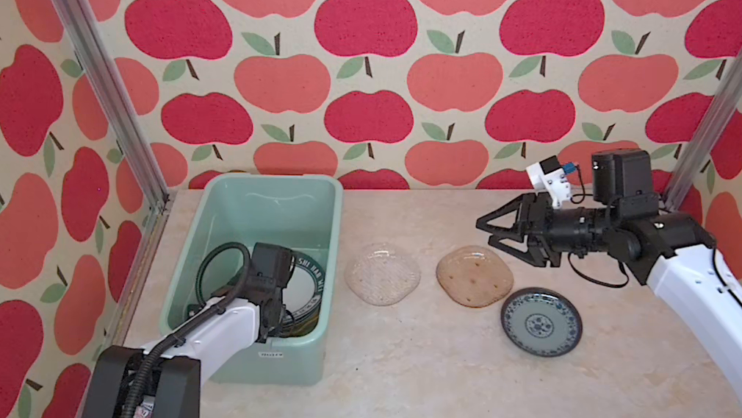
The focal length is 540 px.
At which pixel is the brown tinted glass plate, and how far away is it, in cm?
(477, 277), 109.4 cm
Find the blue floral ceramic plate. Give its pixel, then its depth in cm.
(541, 321), 102.2 cm
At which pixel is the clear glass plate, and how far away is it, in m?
(382, 275), 1.096 m
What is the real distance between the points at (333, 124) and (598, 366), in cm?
70.2
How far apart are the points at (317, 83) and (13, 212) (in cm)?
56.1
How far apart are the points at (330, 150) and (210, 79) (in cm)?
28.4
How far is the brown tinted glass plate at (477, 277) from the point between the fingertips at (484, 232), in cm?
33.7
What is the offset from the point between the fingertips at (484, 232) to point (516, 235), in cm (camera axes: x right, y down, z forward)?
2.7, 0.6, -7.9
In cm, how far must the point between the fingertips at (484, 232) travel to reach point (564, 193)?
12.1
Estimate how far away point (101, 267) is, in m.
1.042
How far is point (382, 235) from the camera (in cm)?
117.9
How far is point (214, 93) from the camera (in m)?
1.076
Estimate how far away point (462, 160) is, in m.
1.208
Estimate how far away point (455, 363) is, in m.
0.970
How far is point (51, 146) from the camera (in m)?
0.889
